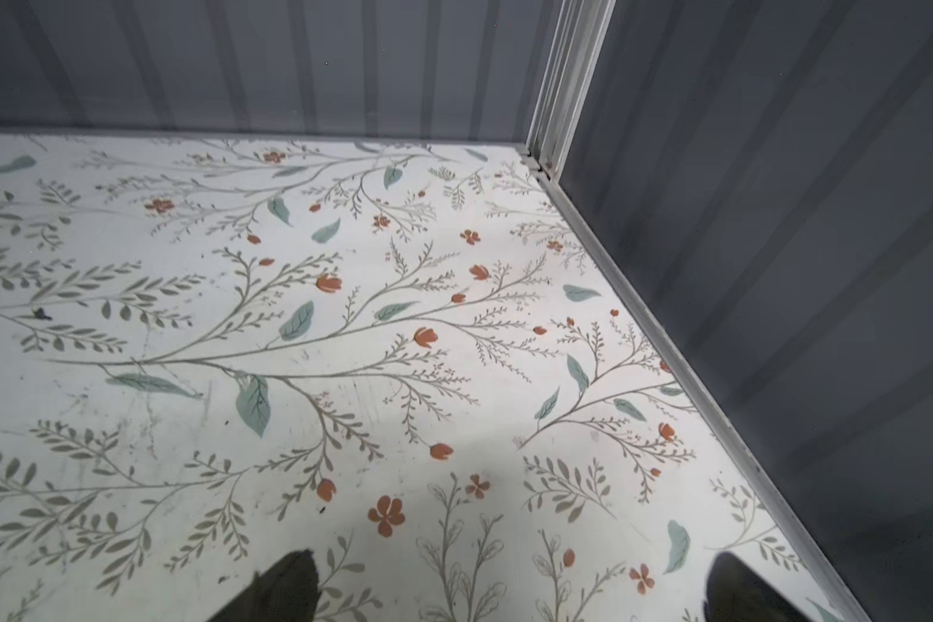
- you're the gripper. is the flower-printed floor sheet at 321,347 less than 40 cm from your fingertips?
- yes
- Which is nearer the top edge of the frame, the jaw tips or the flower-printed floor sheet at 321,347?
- the flower-printed floor sheet at 321,347
